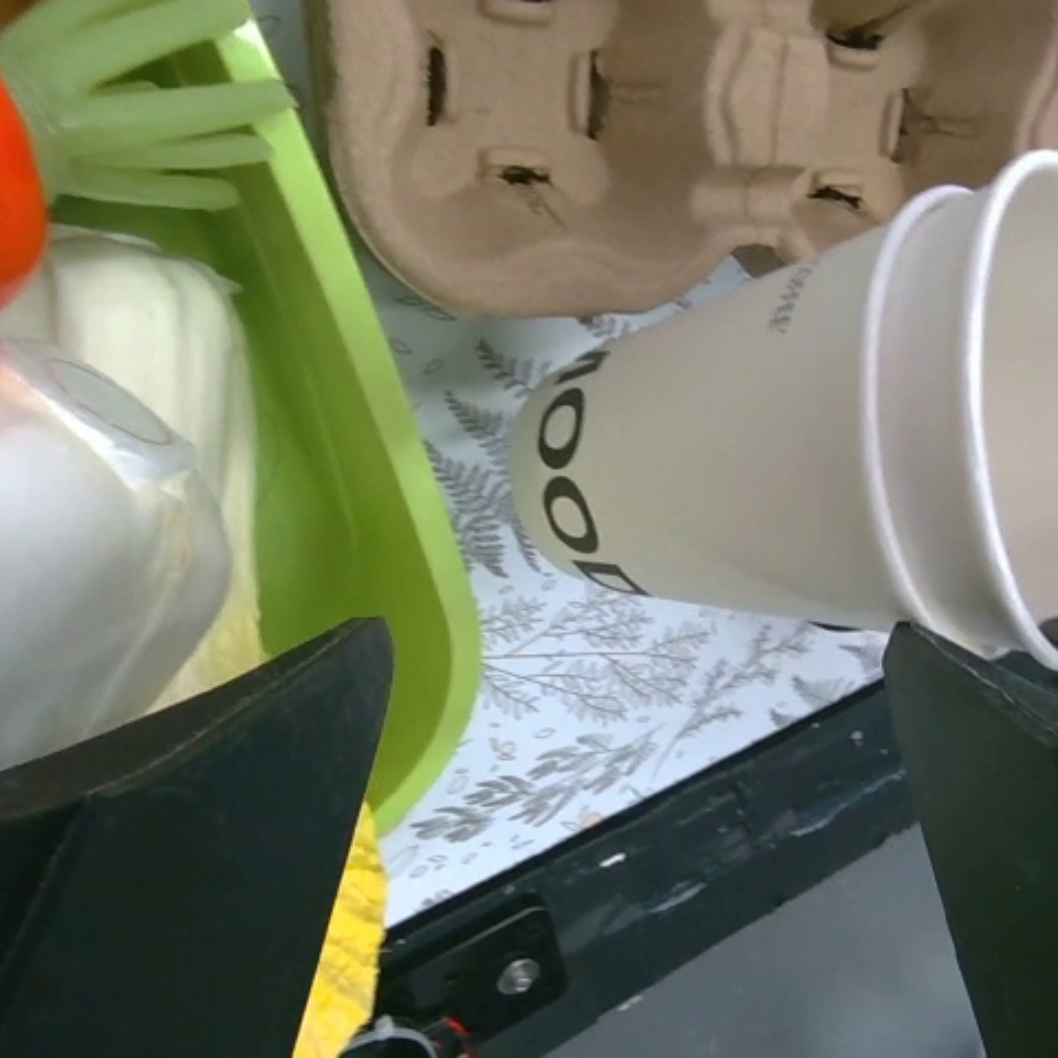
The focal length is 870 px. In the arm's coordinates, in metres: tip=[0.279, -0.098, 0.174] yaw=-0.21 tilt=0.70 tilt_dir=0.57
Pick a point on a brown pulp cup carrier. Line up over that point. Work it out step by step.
Brown pulp cup carrier: at (543, 155)
Spot straight below the gripper: (390, 423)
Error right in the image ≈ 0.042 m
Error up in the image ≈ 0.078 m
Image right, in the arm's axes = (cos(yaw), sin(yaw)) = (cos(-0.21), sin(-0.21)) = (0.978, -0.208)
Image up, in the arm's axes = (-sin(yaw), cos(yaw)) = (0.208, 0.978)
Move = error right × image right + error up × image up = 0.042 × (0.978, -0.208) + 0.078 × (0.208, 0.978) = (0.057, 0.068) m
New position = tip + move = (0.279, -0.098) + (0.057, 0.068) = (0.336, -0.030) m
Length of the move = √(0.057² + 0.068²) = 0.089 m
Lined up before moving (within 0.02 m)? 0.089 ≥ 0.02, so no
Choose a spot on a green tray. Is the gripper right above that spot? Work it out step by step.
Green tray: at (358, 541)
Spot straight below the gripper: (390, 423)
Error right in the image ≈ -0.017 m
Error up in the image ≈ -0.030 m
Image right, in the arm's axes = (cos(yaw), sin(yaw)) = (cos(-0.21), sin(-0.21)) = (0.978, -0.208)
Image up, in the arm's axes = (-sin(yaw), cos(yaw)) = (0.208, 0.978)
Move = error right × image right + error up × image up = -0.017 × (0.978, -0.208) + (-0.030) × (0.208, 0.978) = (-0.023, -0.026) m
New position = tip + move = (0.279, -0.098) + (-0.023, -0.026) = (0.256, -0.124) m
Length of the move = √((-0.023)² + (-0.026)²) = 0.035 m
Lined up (within 0.02 m)? 0.035 ≥ 0.02, so no
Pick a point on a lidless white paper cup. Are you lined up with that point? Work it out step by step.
Lidless white paper cup: at (895, 430)
Spot straight below the gripper: (390, 423)
Error right in the image ≈ 0.033 m
Error up in the image ≈ 0.039 m
Image right, in the arm's axes = (cos(yaw), sin(yaw)) = (cos(-0.21), sin(-0.21)) = (0.978, -0.208)
Image up, in the arm's axes = (-sin(yaw), cos(yaw)) = (0.208, 0.978)
Move = error right × image right + error up × image up = 0.033 × (0.978, -0.208) + 0.039 × (0.208, 0.978) = (0.040, 0.031) m
New position = tip + move = (0.279, -0.098) + (0.040, 0.031) = (0.319, -0.067) m
Length of the move = √(0.040² + 0.031²) = 0.051 m
Lined up (within 0.02 m)? 0.051 ≥ 0.02, so no
